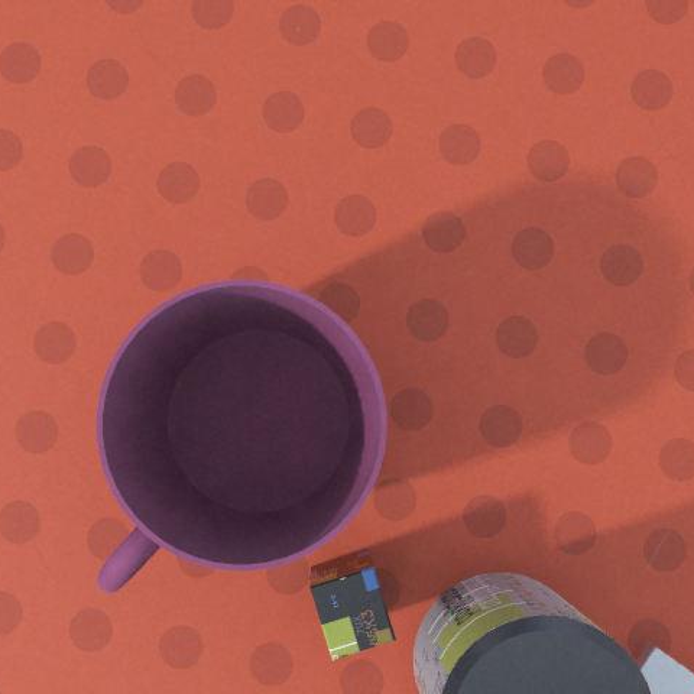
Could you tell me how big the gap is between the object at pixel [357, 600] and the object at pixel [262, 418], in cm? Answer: 1.8
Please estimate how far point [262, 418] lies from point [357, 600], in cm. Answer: 9.4
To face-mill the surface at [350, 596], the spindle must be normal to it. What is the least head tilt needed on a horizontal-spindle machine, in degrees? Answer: 90
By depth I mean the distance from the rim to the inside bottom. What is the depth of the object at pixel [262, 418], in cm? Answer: 9.8
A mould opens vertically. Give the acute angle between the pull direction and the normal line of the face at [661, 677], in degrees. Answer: 0
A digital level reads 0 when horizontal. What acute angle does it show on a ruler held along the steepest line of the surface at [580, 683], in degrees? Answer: 0
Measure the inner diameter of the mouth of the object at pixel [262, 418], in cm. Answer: 9.5
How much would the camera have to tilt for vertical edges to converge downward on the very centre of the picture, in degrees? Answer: 3
